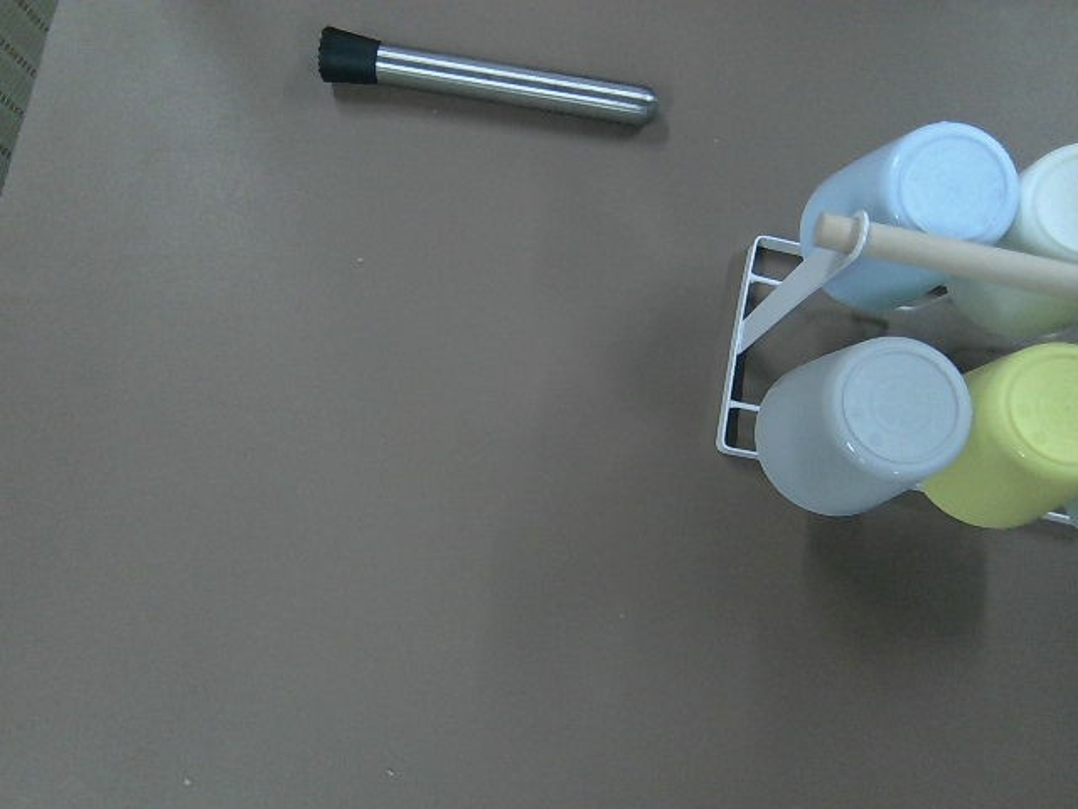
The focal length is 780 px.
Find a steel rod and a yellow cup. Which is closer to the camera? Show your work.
Steel rod: at (485, 75), depth ≈ 47.6 cm
Yellow cup: at (1009, 433), depth ≈ 30.8 cm
Compare the depths: 30.8 < 47.6
Answer: yellow cup
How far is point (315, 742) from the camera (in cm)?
42.0
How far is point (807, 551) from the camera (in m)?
0.446
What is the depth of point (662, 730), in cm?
42.7
